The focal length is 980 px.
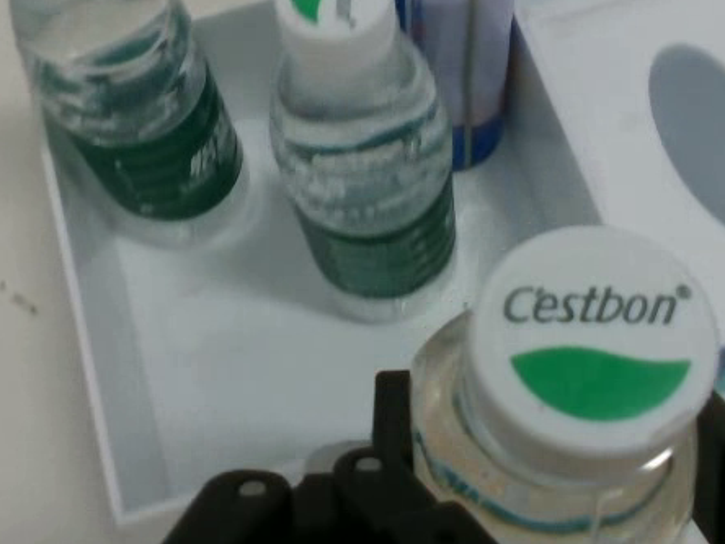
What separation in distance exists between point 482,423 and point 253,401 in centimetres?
27.5

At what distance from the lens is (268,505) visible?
133 mm

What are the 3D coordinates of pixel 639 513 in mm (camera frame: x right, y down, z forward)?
(44, 39, 158)

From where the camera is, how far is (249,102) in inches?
18.05

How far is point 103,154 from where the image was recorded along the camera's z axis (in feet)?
1.20

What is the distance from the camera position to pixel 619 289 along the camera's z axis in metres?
0.15

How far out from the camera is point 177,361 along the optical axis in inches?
16.59

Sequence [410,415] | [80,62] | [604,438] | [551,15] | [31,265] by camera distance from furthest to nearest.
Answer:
[31,265]
[551,15]
[80,62]
[410,415]
[604,438]

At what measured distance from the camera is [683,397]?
13.7cm

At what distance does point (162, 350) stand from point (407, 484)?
30.2 centimetres

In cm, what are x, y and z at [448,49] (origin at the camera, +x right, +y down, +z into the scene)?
(3.2, -8.2, 36.9)

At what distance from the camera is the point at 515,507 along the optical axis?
156 millimetres

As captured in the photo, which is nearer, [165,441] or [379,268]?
[379,268]

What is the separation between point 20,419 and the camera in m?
0.42

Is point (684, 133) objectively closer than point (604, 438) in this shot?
No

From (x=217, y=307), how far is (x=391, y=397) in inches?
10.62

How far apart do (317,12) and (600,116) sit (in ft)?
0.49
